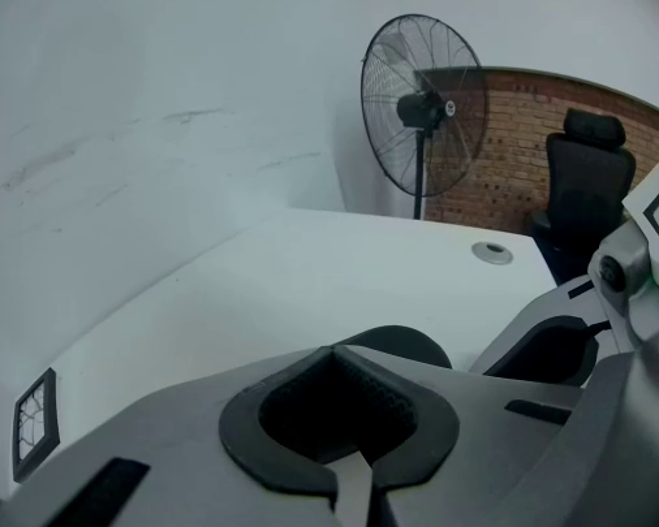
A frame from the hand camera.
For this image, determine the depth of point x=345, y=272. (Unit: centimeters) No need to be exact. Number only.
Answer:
28
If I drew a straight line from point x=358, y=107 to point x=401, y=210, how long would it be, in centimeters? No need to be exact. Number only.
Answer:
98
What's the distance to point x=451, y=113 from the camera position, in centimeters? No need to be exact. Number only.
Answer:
57
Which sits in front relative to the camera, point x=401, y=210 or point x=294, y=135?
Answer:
point x=294, y=135
